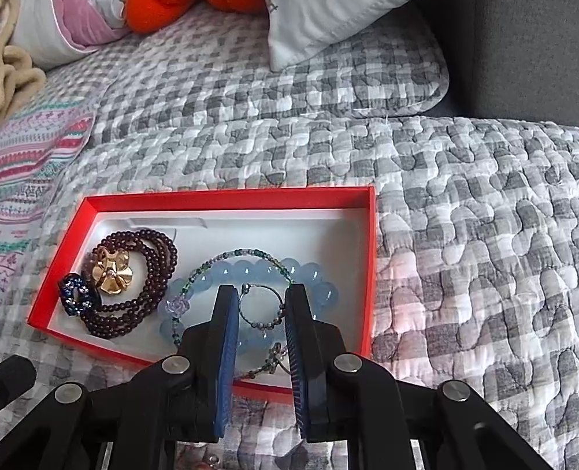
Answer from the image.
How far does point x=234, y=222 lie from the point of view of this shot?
~18.3 cm

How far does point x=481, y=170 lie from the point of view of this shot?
~21.6 cm

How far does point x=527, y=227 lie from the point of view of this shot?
~18.5 cm

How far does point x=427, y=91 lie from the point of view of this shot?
~30.2 cm

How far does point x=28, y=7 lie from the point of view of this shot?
~54.3 cm

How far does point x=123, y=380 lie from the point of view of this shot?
~18.9 cm

